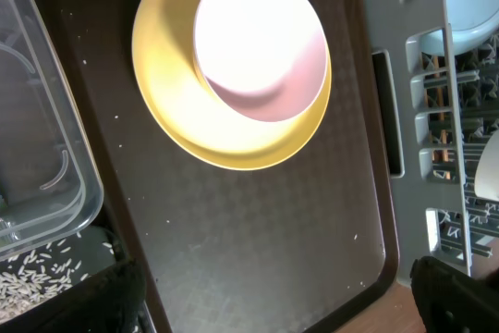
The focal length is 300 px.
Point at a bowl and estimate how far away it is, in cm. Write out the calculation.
Location: (261, 51)
Edges: (196, 61), (327, 61)
Apparent size = 327 - 196 = 131 px
True size ~ 11.5 cm
Depth = focal length * true size / apparent size = 300 * 11.5 / 131 = 26.3 cm
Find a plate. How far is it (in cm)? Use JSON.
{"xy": [238, 142], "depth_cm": 28.3}
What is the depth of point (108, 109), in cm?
23.1
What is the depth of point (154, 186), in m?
0.252
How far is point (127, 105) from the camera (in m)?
0.238
